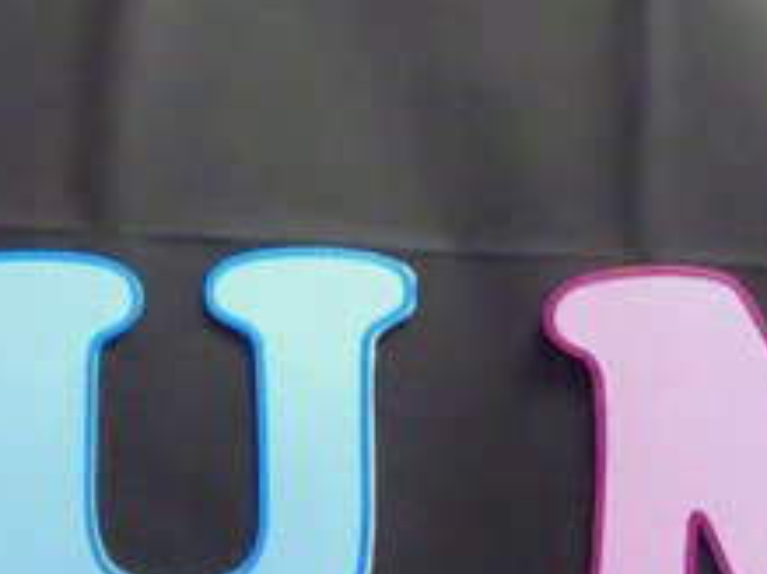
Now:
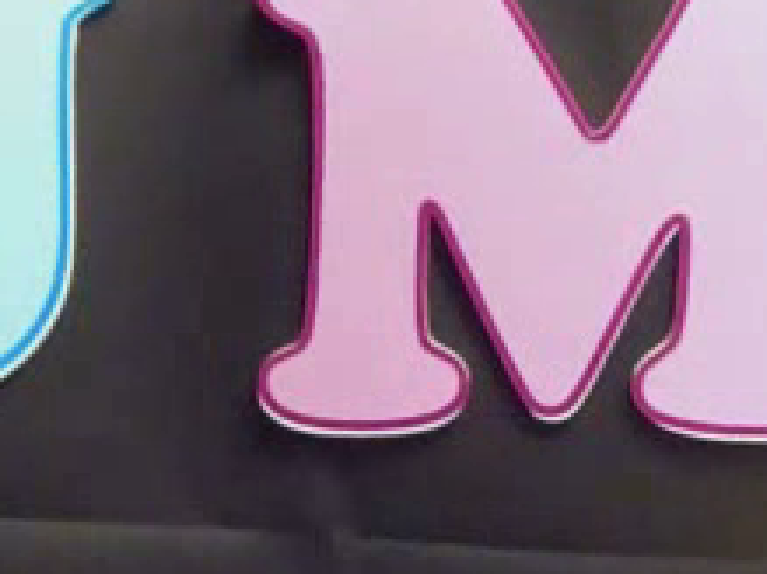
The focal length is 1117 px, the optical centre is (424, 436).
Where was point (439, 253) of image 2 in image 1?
[705, 556]
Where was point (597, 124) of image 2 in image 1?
out of view
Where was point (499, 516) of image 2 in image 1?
out of view
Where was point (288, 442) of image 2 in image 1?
out of view
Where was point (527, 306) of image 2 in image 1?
out of view
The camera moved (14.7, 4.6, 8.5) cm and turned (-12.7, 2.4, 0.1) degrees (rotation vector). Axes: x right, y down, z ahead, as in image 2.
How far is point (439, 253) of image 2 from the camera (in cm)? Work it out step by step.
Same point in image 1: (705, 556)
Lens distortion: too large to triangulate
Depth ≈ 65.7 cm
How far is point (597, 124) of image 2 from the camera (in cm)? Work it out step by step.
Same point in image 1: out of view, so can't triangulate
Depth ≈ 64.5 cm
